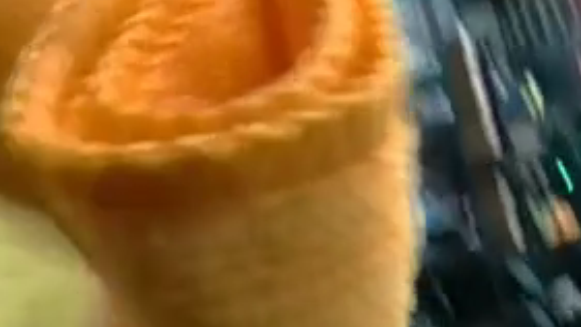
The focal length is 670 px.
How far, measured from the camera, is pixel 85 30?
2.96 inches

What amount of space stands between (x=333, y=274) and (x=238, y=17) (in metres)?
0.03

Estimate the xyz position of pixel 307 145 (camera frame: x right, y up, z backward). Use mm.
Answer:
(1, 2, -63)

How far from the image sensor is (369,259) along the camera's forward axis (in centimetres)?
6.7

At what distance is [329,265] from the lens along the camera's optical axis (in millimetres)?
65

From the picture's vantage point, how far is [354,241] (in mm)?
66

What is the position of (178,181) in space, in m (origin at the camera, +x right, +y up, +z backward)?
(-0.010, -0.002, -0.061)

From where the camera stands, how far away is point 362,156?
0.218ft

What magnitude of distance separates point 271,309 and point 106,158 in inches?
0.84

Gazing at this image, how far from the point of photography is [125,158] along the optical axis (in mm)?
61

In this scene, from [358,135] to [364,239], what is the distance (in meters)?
0.01

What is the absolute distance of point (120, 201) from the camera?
6.1 centimetres

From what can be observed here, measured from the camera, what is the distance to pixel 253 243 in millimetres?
63

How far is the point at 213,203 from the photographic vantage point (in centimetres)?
6.2

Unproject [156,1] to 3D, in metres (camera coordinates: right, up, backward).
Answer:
(-0.016, 0.019, -0.079)
